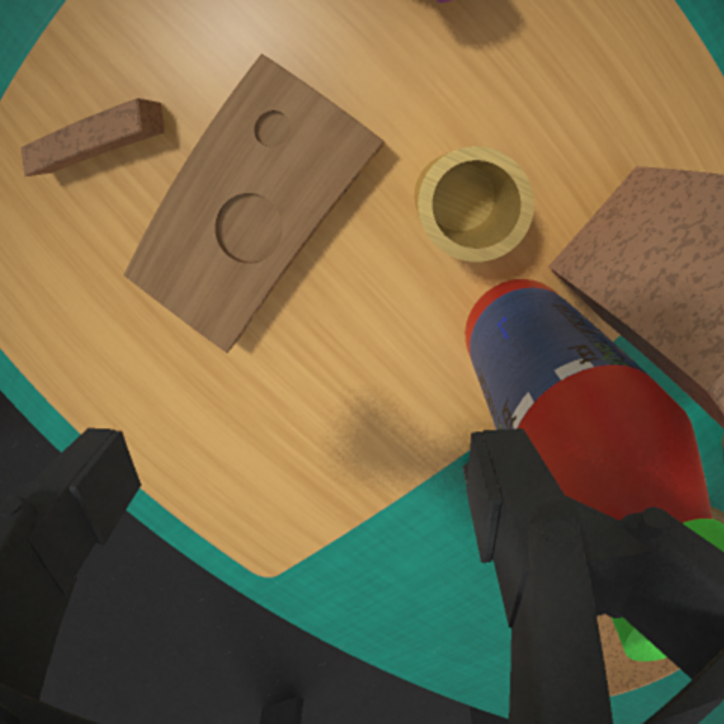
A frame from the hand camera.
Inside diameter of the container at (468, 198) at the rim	29 mm
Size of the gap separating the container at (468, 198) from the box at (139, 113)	112 mm
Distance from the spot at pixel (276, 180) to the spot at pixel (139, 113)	65 mm
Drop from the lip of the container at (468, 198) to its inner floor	39 mm
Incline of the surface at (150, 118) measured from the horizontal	90°
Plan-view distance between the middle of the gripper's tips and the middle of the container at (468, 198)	63 mm
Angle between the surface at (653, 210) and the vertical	0°
